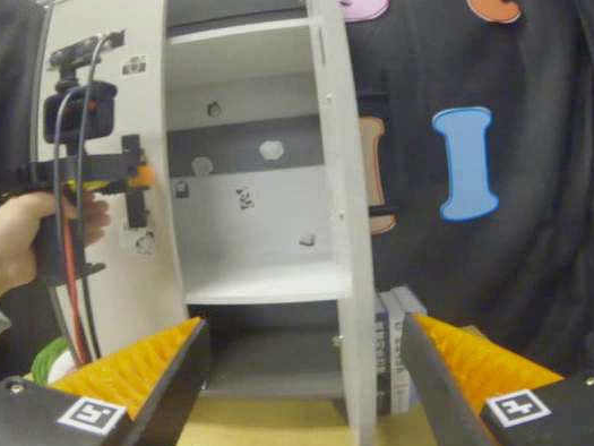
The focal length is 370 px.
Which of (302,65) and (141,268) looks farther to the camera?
(302,65)

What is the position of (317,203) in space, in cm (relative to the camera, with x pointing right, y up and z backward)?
(4.3, 4.7, -75.9)

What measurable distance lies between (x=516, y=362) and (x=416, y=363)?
0.142ft

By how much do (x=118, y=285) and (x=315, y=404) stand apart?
446 millimetres

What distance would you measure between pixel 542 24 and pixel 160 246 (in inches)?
39.48

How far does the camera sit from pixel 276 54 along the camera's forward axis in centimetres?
58.3

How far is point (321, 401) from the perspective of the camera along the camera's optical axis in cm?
64.9

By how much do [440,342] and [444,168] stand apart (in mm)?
702

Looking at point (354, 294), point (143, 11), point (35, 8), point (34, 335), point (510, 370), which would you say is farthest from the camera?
point (35, 8)

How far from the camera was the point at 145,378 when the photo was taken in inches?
4.10

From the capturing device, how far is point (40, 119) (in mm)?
455

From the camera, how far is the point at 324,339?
2.585 feet

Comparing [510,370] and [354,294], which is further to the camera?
[354,294]

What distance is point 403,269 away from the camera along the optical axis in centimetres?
82.1

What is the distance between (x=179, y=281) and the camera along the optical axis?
1.666 ft

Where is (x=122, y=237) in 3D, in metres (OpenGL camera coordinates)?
(-0.256, -0.031, -0.490)

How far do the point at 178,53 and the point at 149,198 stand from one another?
0.284 m

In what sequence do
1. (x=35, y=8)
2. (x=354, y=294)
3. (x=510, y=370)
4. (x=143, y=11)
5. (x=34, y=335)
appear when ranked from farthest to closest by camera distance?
(x=35, y=8) > (x=34, y=335) > (x=143, y=11) > (x=354, y=294) > (x=510, y=370)

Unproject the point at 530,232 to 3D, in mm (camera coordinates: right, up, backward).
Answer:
(551, -46, -735)

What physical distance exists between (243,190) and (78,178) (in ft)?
1.658

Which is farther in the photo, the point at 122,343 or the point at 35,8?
the point at 35,8

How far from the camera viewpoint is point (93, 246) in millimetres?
493

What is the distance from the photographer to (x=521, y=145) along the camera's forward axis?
0.705 metres
